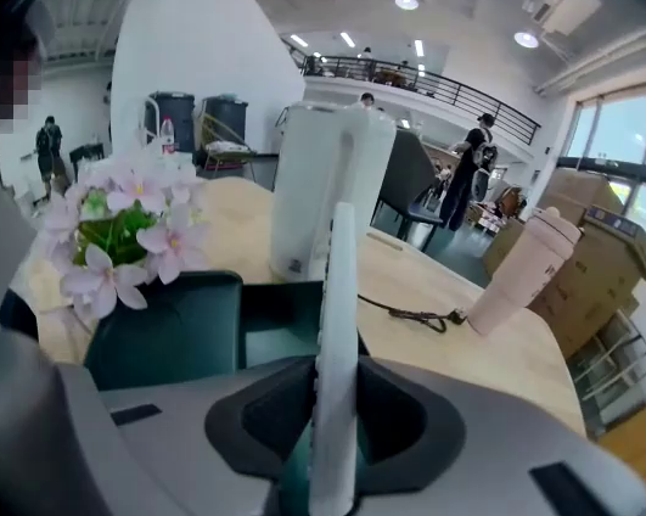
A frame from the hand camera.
How far would I have to move to get from the container at 180,321 to the remote at 335,309 in a straight line? -> 5.6 inches
Does the remote at 335,309 lie beyond 3 inches of the camera? -> Yes
The surface at 374,290 is less than 20 inches from camera, true? -> Yes
Camera distance of the surface at 326,431? -> Roughly 2.8 inches from the viewpoint.
Estimate the distance that separates the surface at 326,431 and the surface at 445,119. -> I get 247.1 inches.
I need to know if the container at 180,321 is closer than 12 inches to the camera. -> Yes
i need the depth for the surface at 348,386 -> Its depth is about 3.4 inches.
